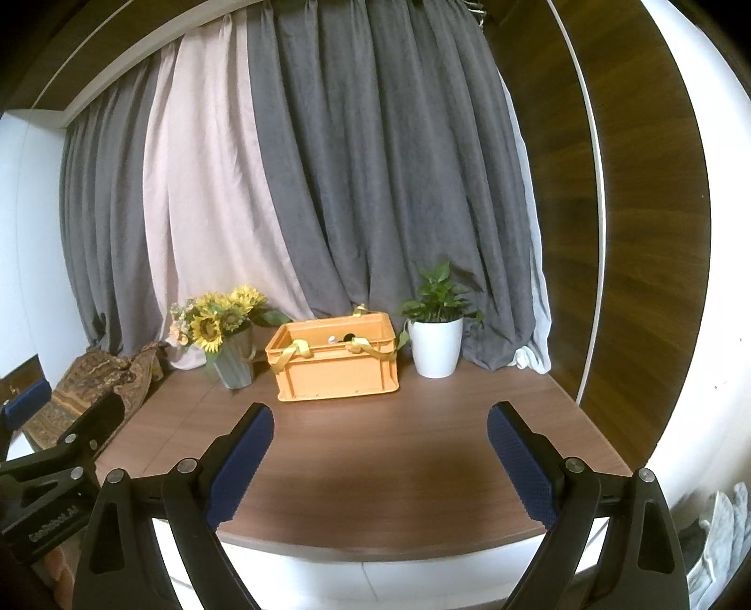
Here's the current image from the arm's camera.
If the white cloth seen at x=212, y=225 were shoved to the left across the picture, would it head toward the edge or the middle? The edge
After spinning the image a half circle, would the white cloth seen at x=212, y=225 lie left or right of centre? Right
